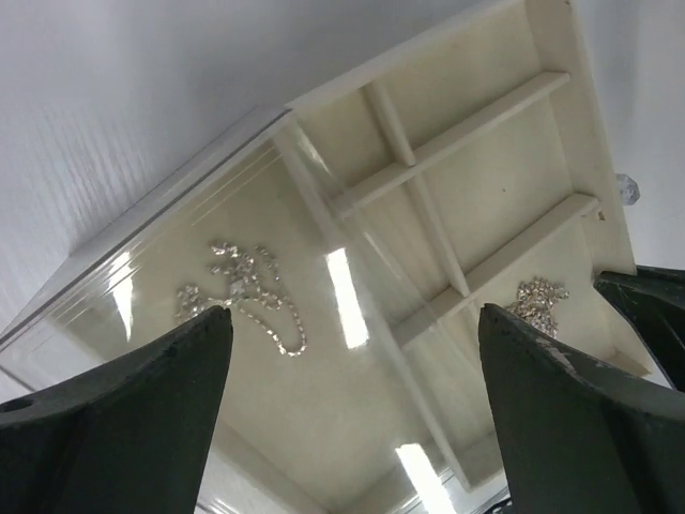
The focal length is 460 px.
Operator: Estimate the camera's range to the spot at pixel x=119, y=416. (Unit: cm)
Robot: 8.0 centimeters
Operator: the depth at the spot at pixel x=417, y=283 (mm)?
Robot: 227 millimeters
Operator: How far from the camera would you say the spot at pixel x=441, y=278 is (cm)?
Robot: 23.1 centimeters
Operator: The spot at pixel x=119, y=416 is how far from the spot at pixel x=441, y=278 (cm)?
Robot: 17.6 centimeters
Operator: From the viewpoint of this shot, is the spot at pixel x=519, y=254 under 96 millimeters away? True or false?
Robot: false
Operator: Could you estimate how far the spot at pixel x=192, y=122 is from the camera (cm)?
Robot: 24.8 centimeters
